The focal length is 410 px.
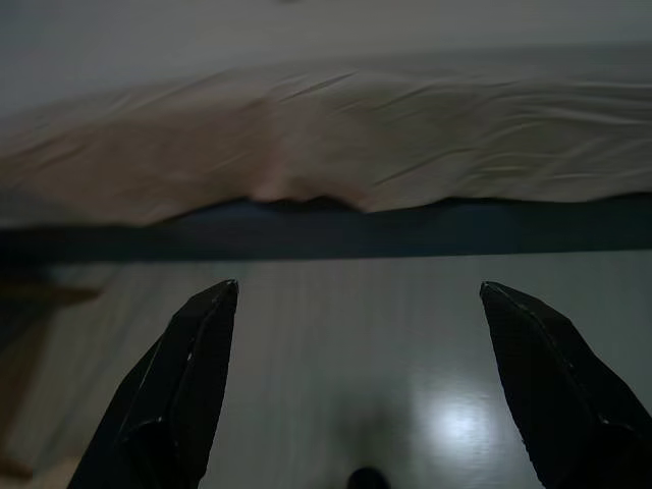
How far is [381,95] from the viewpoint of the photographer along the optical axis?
1.370 ft

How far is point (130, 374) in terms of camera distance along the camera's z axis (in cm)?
7.4

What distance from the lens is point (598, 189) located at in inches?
19.80

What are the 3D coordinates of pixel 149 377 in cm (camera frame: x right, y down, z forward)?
(-3.1, 2.4, 7.3)

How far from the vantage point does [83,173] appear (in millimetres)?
611

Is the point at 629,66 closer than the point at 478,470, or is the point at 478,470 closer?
the point at 629,66

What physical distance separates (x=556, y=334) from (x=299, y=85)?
0.393 metres

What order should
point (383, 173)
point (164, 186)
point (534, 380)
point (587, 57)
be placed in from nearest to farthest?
point (534, 380) < point (587, 57) < point (383, 173) < point (164, 186)

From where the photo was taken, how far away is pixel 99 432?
0.211 feet

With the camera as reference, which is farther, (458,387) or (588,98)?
(458,387)

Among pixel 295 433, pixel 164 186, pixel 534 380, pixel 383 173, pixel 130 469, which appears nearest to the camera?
pixel 130 469

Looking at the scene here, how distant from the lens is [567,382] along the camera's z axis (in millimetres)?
74

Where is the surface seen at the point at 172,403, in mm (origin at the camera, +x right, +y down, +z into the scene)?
(-25, 27, 69)

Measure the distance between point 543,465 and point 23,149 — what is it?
691 millimetres

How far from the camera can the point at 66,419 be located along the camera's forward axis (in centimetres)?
85.9

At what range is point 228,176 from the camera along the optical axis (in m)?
0.570

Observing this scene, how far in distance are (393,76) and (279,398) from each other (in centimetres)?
59.8

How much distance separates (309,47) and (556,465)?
42.3 centimetres

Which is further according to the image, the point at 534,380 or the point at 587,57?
the point at 587,57

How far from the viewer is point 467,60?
0.391 metres

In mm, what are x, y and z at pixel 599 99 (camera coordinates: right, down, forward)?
(263, -133, 399)

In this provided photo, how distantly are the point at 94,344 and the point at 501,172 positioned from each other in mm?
880

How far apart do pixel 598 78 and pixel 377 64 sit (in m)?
0.205
